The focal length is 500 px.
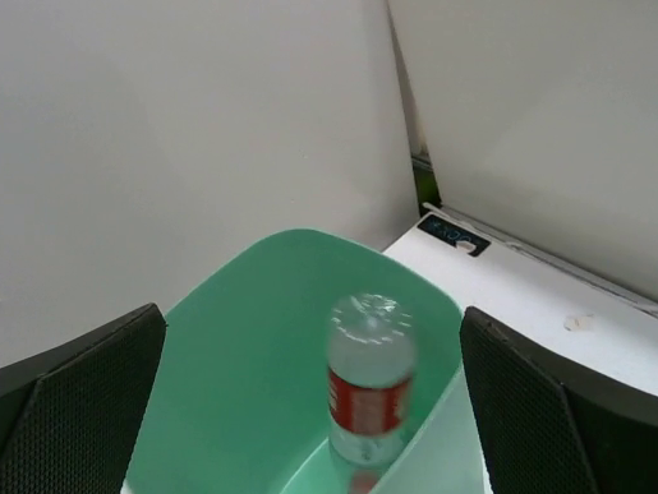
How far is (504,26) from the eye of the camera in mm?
470

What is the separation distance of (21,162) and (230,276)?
0.692 feet

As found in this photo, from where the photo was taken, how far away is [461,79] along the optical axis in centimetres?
55.6

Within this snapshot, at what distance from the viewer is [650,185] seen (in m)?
0.453

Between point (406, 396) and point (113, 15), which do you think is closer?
point (406, 396)

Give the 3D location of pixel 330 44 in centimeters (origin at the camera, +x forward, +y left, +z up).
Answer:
(55.3, -0.1, 22.2)

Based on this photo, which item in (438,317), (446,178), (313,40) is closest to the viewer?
(438,317)

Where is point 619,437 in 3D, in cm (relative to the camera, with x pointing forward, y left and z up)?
(6.8, -4.0, -2.6)

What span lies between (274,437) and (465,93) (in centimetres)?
41.8

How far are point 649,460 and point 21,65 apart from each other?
0.468 meters

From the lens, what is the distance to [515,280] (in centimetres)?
61.2

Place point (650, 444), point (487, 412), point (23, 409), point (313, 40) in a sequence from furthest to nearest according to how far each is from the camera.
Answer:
1. point (313, 40)
2. point (487, 412)
3. point (23, 409)
4. point (650, 444)

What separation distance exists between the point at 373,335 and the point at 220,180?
29.4 cm

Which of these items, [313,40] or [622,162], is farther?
[313,40]

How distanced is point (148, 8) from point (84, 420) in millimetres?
418

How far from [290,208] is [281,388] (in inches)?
9.62

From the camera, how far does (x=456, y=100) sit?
0.582 metres

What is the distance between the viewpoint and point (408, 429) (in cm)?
37.6

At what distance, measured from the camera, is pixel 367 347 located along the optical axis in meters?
0.323

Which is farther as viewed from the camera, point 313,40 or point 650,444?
point 313,40

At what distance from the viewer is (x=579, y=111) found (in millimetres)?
463

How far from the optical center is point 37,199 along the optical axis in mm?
442

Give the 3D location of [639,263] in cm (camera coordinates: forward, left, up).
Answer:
(52.0, -32.7, -1.8)
